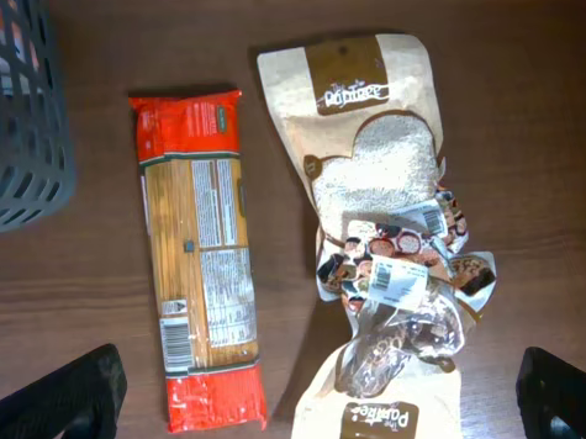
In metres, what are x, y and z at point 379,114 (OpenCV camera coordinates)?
(0.082, -0.100, 0.374)

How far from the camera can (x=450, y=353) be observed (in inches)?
13.52

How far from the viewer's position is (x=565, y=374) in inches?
2.90

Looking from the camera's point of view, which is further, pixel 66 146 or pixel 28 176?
pixel 66 146

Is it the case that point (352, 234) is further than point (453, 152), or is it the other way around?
point (453, 152)

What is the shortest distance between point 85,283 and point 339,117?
0.275 metres

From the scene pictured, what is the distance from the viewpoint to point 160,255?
0.347 m

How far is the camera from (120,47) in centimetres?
38.5

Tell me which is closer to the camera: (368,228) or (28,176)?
(28,176)

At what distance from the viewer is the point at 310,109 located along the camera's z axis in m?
0.373

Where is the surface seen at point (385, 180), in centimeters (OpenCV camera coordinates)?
(8.4, -3.5, 35.7)

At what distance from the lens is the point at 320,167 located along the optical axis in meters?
0.358

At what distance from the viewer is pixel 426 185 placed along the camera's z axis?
35.8 centimetres

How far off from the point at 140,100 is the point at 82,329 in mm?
210

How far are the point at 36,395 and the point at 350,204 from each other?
0.302m

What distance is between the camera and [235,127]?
0.365 m

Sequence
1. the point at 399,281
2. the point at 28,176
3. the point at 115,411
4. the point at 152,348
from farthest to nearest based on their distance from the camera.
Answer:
1. the point at 152,348
2. the point at 399,281
3. the point at 28,176
4. the point at 115,411

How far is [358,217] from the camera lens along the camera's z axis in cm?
35.2

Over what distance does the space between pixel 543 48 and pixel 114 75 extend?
1.432ft

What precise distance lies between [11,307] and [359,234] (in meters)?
0.311

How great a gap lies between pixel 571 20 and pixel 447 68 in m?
0.158

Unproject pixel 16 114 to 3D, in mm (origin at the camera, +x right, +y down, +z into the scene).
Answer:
(-175, -67, 267)

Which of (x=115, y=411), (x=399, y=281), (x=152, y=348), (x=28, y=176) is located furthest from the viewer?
(x=152, y=348)
